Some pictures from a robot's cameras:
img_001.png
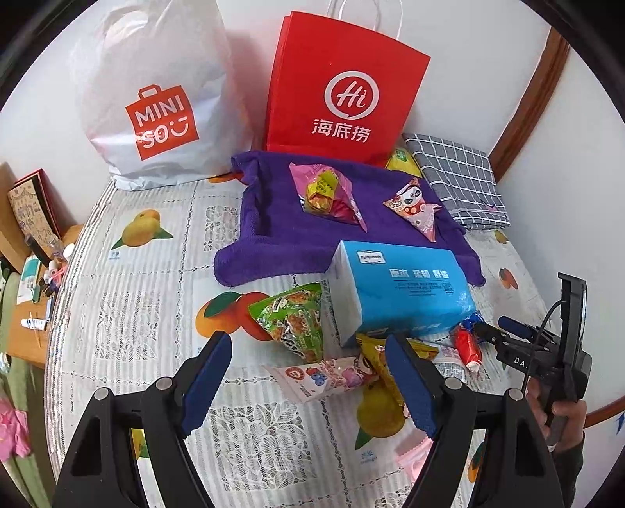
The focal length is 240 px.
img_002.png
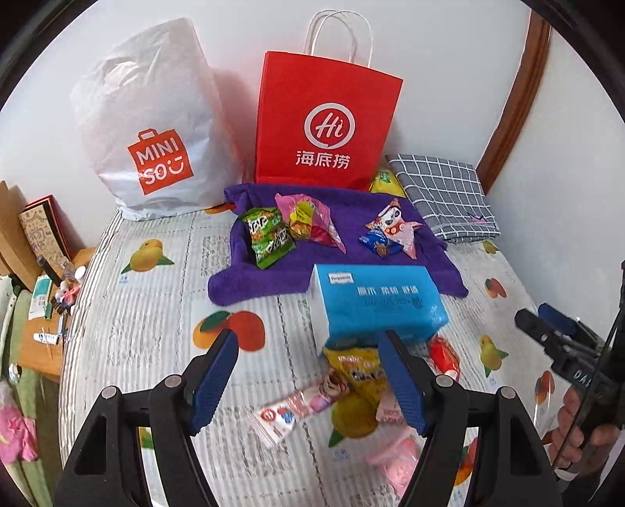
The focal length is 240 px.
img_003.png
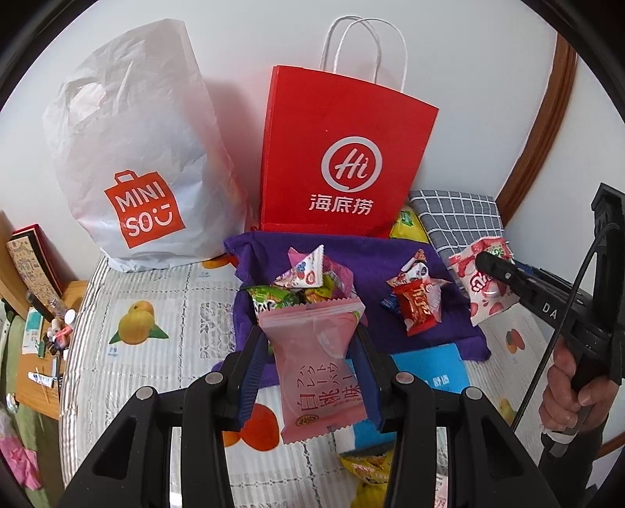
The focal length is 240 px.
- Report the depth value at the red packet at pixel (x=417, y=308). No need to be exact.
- ~11 inches.
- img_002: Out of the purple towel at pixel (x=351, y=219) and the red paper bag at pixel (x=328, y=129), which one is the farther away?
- The purple towel.
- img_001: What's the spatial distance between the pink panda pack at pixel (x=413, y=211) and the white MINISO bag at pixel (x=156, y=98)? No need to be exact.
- ~16 inches.
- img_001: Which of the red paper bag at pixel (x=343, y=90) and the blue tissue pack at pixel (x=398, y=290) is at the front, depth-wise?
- The blue tissue pack.
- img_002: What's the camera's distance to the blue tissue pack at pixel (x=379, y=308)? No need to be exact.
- ~9 inches.
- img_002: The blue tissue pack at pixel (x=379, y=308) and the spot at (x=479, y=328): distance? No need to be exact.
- ~9 inches.
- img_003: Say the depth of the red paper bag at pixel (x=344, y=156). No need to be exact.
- ~11 inches.
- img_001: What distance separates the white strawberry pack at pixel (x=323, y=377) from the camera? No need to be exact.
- ~6 inches.
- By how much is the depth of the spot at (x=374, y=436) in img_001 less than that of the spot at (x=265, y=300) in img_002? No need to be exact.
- 5 inches.
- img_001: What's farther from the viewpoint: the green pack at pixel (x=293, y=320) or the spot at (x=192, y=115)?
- The spot at (x=192, y=115).
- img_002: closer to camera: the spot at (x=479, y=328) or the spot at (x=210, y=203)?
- The spot at (x=479, y=328).
